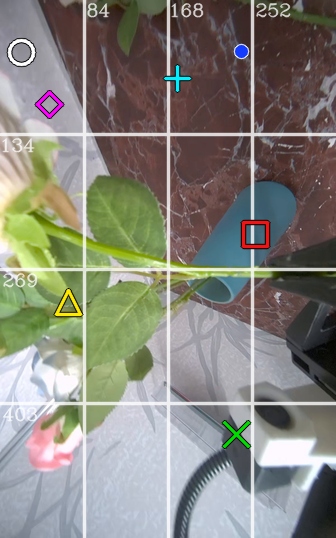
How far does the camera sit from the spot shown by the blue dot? 24.0 cm
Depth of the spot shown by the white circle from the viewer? 35.9 cm
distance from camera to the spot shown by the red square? 26.2 cm
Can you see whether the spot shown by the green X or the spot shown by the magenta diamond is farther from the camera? The spot shown by the magenta diamond
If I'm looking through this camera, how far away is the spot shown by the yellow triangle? 9.3 cm
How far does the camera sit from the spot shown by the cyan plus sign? 29.4 cm
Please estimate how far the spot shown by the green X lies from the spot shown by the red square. 22.6 cm
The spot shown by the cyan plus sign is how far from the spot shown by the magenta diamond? 29.4 cm
